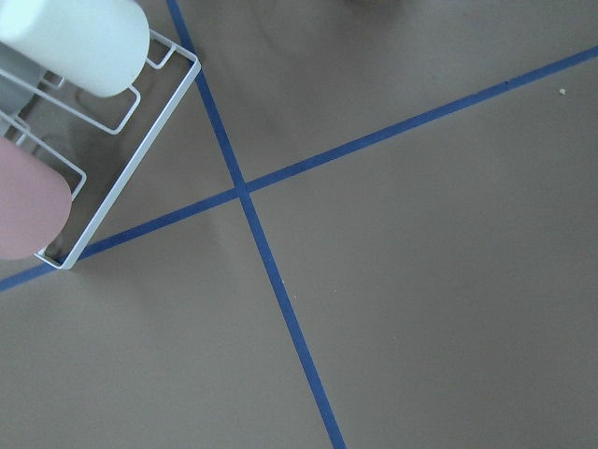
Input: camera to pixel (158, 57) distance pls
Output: 41.8 cm
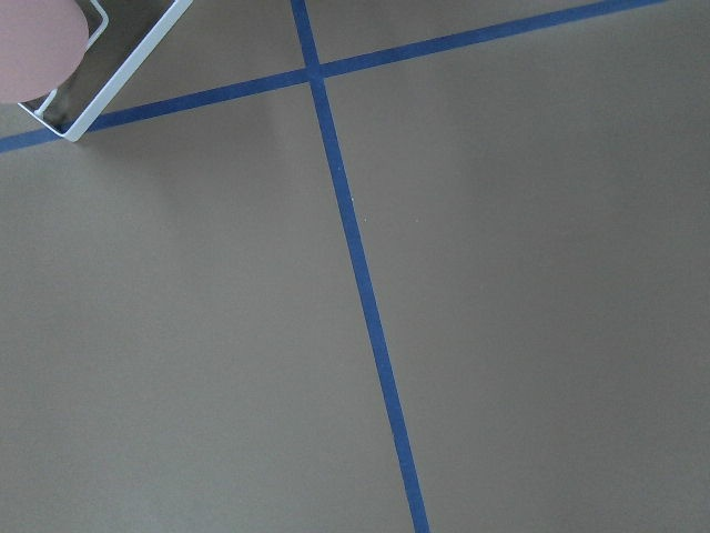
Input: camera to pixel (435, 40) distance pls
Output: 36.1 cm
